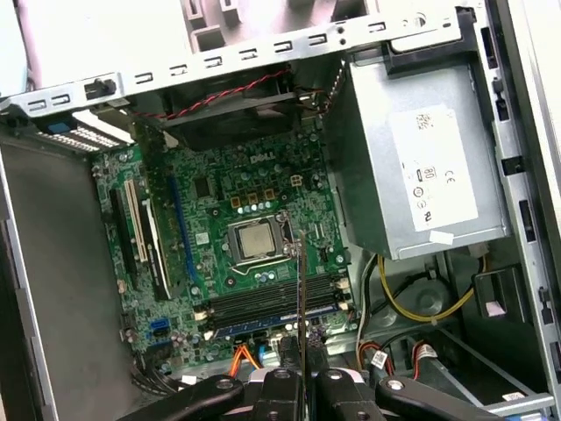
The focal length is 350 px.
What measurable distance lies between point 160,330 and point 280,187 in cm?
19.5

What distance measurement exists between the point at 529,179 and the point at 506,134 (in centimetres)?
3.1

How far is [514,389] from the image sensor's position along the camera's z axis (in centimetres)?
24.2

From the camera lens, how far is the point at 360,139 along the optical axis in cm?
24.2

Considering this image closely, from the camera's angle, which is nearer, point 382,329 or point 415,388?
point 415,388

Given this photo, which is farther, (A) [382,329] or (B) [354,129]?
(A) [382,329]

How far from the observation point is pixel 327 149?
1.227ft

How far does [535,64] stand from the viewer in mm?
211

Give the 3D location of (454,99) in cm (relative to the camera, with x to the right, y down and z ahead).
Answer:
(11.5, -7.6, 22.6)

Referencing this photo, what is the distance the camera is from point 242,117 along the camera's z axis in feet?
0.852

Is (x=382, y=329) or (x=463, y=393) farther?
(x=382, y=329)

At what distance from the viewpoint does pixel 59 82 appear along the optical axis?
38.3cm

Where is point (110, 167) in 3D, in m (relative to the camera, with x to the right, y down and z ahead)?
(-0.181, -0.052, 0.370)

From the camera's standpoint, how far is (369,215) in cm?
26.2

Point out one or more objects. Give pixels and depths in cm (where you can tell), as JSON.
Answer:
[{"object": "ram", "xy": [300, 298]}, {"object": "processor socket", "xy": [257, 239], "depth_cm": 36.3}, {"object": "motherboard", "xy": [219, 194], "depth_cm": 36.8}]

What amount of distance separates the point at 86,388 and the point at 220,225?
18.6 centimetres

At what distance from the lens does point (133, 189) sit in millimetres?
355

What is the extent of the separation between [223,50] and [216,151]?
0.165m
